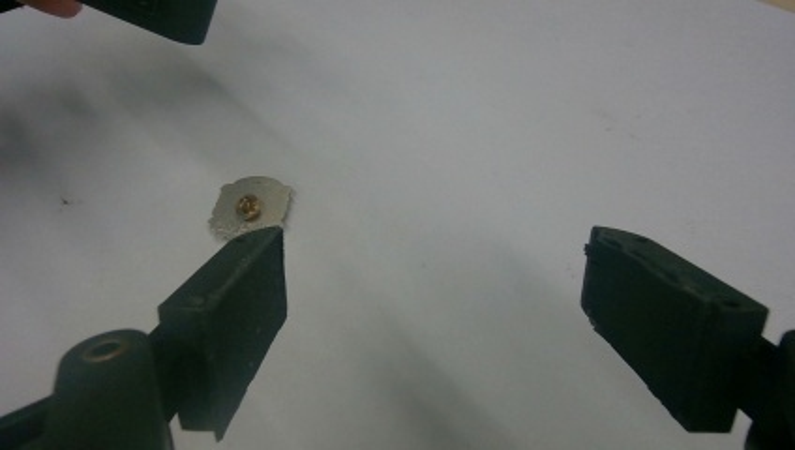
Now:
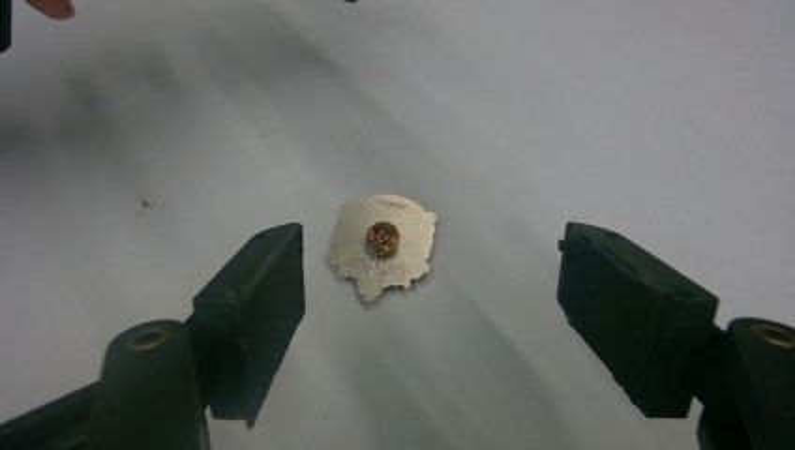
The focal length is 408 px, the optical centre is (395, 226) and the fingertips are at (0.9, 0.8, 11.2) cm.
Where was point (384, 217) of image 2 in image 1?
[250, 191]
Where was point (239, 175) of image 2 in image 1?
[142, 175]
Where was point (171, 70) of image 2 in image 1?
[85, 99]
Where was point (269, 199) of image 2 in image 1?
[165, 190]
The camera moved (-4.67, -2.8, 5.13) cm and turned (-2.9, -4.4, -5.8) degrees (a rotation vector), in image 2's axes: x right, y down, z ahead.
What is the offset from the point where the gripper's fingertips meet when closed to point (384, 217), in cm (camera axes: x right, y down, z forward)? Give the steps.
Match in image 1: (250, 191)
Lens distortion: small
With the camera's turn undone = (250, 191) rotated by (2.9, 4.4, 5.8) degrees = (289, 158)
Shift in x = 289 - 384 = -95 px
Pixels from centre = 289 - 395 = -106 px
Depth = (focal length * move right - pixels from centre * move ahead) / shift = (408 * (-4.67) - (-106) * 5.13) / (-95) = (-1905.36 - (-543.78)) / (-95) = -1361.58 / (-95) = 14.3 cm
Right of the camera = (x - centre x) * depth / focal length = (384 - 395) * 14.3 / 408 = -0.4 cm
Down from the camera = (y - centre y) * depth / focal length = (217 - 226) * 14.3 / 408 = -0.3 cm
From the fingertips = (right, down, depth) - fingertips = (-0.4, -0.3, 14.3) - (0.9, 0.8, 11.2) = (-1.3, -1.1, 3.1) cm
Would the fingertips close on that exact spot? no
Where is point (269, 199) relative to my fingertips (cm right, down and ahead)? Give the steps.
Match in image 1: (165, 190)
Lens distortion: small
With the camera's turn undone = (165, 190) rotated by (2.9, 4.4, 5.8) degrees = (209, 150)
Shift in x = 209 - 269 = -60 px
Pixels from centre = 209 - 395 = -186 px
Depth = (focal length * move right - pixels from centre * move ahead) / shift = (408 * (-4.67) - (-186) * 5.13) / (-60) = (-1905.36 - (-954.18)) / (-60) = -951.18 / (-60) = 15.9 cm
Right of the camera = (x - centre x) * depth / focal length = (269 - 395) * 15.9 / 408 = -4.9 cm
Down from the camera = (y - centre y) * depth / focal length = (199 - 226) * 15.9 / 408 = -1.1 cm
From the fingertips = (right, down, depth) - fingertips = (-4.9, -1.1, 15.9) - (0.9, 0.8, 11.2) = (-5.8, -1.9, 4.7) cm
Would the fingertips close on that exact spot? no
